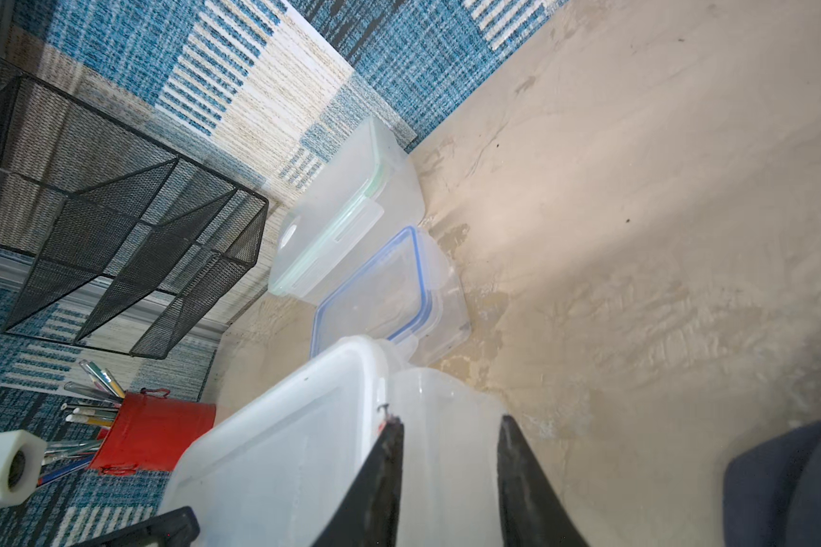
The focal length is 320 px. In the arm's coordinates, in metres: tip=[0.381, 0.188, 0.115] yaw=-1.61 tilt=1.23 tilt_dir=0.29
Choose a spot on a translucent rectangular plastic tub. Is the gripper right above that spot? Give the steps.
Translucent rectangular plastic tub: pixel (412, 271)
Going straight down, the gripper lands at: (591, 472)
Offset right in the image ≈ -0.072 m
Offset up in the image ≈ 0.112 m
Image right, in the arm's axes = (cos(yaw), sin(yaw)) = (cos(-1.61), sin(-1.61)) = (-0.039, -0.999)
Image up, in the arm's axes = (-sin(yaw), cos(yaw)) = (0.999, -0.039)
Move = offset right · image right + offset up · image up = -0.072 · (-0.039, -0.999) + 0.112 · (0.999, -0.039) = (0.115, 0.068) m
Target = tip + move = (0.381, 0.188) + (0.115, 0.068) = (0.496, 0.256) m
Distance to move = √(0.115² + 0.068²) = 0.134 m
Lined up (within 0.02 m)? 0.134 ≥ 0.02, so no
